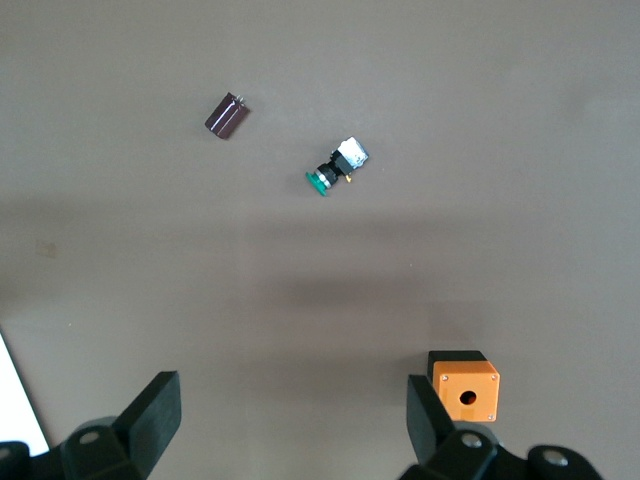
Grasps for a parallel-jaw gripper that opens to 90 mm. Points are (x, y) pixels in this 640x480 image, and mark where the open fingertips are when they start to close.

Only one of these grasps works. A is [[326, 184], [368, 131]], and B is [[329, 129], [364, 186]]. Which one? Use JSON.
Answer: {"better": "B", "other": "finger_hits_object"}

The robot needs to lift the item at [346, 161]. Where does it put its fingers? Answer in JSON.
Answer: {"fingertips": [[323, 150], [354, 186]]}

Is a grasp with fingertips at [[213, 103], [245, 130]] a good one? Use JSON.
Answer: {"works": true}

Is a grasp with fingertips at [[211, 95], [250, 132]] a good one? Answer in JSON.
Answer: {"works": true}

